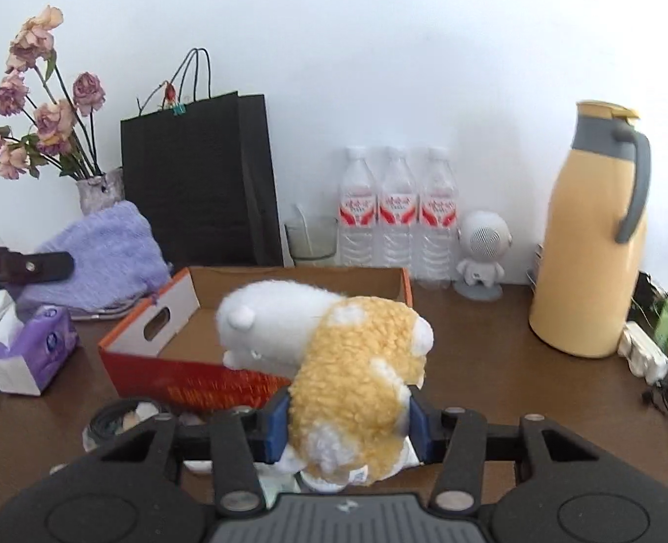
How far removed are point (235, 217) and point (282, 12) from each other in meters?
0.366

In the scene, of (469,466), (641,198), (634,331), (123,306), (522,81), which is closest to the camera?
(469,466)

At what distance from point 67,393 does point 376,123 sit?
59.8 cm

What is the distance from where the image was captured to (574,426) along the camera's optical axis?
0.928ft

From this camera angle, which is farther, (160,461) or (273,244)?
(273,244)

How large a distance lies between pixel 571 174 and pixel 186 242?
57.1 centimetres

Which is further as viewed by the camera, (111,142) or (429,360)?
(111,142)

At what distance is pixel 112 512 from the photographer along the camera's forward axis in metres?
0.043

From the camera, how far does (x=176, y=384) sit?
0.324 meters

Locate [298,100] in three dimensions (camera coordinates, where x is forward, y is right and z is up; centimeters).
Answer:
(55.9, -6.1, 28.4)

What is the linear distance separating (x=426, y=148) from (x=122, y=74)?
2.039 ft

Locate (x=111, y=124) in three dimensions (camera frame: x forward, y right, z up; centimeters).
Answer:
(62.8, -47.1, 32.4)

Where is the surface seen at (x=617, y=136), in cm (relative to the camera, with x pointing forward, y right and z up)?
(29.9, 31.3, 16.3)

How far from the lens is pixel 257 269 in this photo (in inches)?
20.51

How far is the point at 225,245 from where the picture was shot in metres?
0.557

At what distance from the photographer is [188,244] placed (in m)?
0.571

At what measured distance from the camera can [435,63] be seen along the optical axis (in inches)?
19.47

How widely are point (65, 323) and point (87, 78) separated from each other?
39.2 centimetres

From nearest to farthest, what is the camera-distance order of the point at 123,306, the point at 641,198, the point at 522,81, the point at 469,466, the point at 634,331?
the point at 469,466
the point at 641,198
the point at 634,331
the point at 522,81
the point at 123,306

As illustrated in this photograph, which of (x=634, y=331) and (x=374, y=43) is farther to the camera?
(x=374, y=43)

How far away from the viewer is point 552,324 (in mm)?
406

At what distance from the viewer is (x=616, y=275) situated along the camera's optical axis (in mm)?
335

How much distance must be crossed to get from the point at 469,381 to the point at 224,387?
25.6cm
